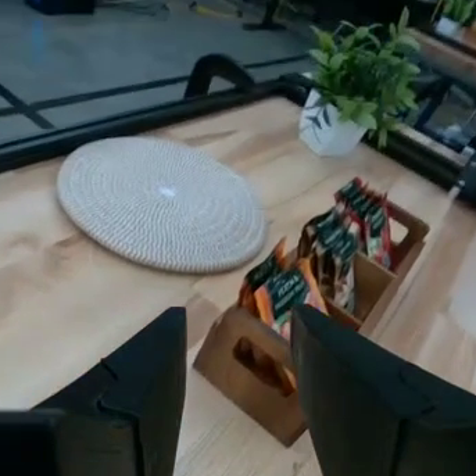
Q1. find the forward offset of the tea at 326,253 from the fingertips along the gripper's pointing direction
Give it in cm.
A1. 20.1 cm

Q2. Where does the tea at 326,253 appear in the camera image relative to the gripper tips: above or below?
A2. above

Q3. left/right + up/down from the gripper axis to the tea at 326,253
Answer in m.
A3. 0.078 m to the right, then 0.055 m down

